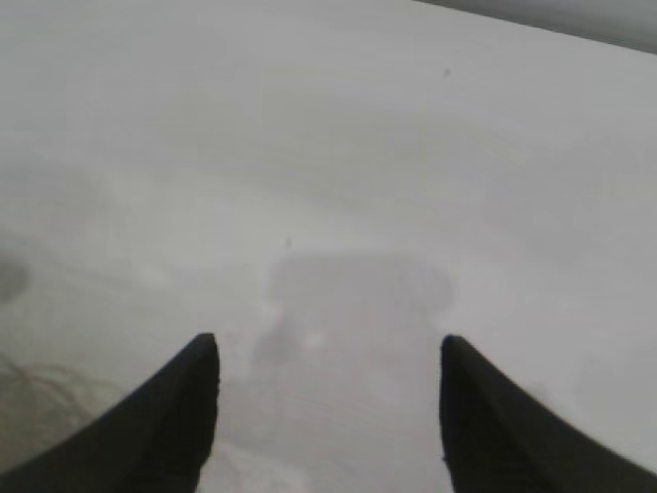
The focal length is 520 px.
depth reading for the surface at (435, 167) - 289 millimeters
depth at the surface at (258, 312) - 274 millimeters
spatial distance the surface at (435, 167) to the surface at (258, 312) - 124 millimeters
the surface at (237, 342) z-depth - 271 millimeters
the surface at (490, 262) depth from viewpoint - 275 millimeters
the surface at (490, 262)–the surface at (323, 50) distance - 154 millimeters
measured depth of the surface at (361, 99) - 300 millimeters
